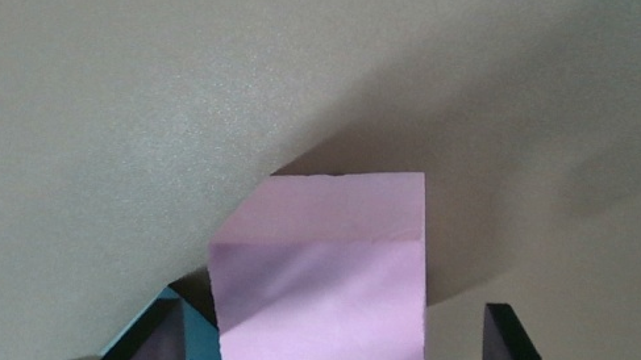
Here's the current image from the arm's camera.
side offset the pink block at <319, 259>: Left: 0.3 cm.
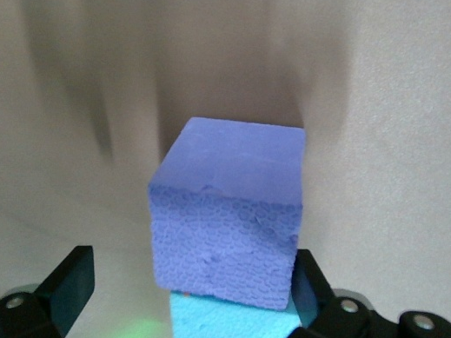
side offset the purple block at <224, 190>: Right: 1.4 cm.
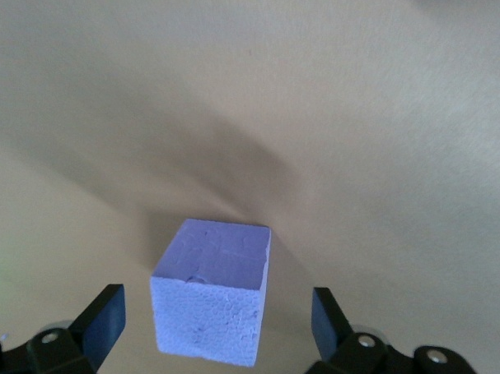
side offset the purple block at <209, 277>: Left: 0.5 cm.
